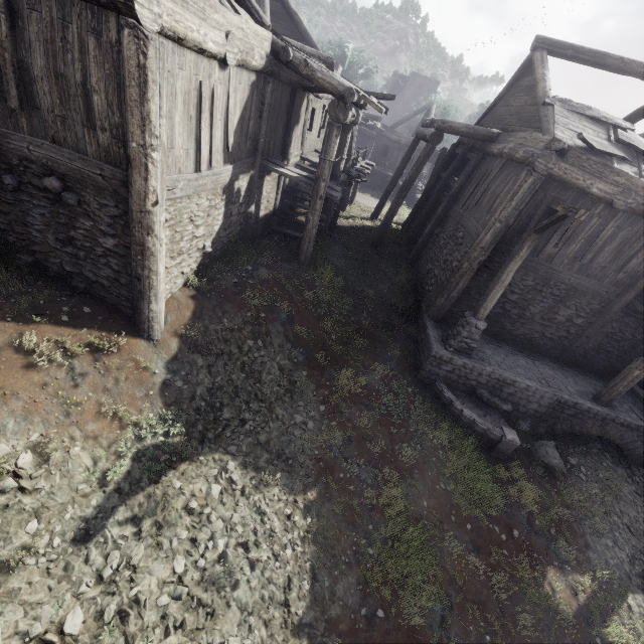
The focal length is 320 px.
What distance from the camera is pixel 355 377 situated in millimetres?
9484

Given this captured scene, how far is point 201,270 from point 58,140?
12.5ft

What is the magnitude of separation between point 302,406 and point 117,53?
7.38m

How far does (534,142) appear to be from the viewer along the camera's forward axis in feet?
31.1

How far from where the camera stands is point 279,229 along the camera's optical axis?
12.6m

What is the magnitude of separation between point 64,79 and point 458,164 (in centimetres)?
1469

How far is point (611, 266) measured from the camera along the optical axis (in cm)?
1004

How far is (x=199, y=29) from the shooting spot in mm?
5477

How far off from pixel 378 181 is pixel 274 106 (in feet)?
72.5

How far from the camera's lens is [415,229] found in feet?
55.0

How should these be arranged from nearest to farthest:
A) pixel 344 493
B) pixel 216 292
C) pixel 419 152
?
1. pixel 344 493
2. pixel 216 292
3. pixel 419 152

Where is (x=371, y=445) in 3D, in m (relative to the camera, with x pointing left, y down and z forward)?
(-1.23, 3.05, 7.96)

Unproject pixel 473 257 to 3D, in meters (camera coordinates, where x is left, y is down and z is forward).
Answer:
(-4.76, -2.04, 10.12)

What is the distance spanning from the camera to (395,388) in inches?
375

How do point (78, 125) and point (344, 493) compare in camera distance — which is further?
point (344, 493)

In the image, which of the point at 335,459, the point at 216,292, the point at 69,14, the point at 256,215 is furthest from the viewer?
the point at 256,215

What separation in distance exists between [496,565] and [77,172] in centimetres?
1121

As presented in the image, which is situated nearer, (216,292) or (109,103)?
(109,103)

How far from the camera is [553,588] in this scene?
6977 millimetres

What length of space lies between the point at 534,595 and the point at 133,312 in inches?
401

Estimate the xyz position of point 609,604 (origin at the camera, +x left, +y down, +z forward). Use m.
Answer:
(-6.32, 6.21, 7.09)

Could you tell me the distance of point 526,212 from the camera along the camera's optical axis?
9.58 m

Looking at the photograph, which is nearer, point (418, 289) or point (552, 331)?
point (552, 331)
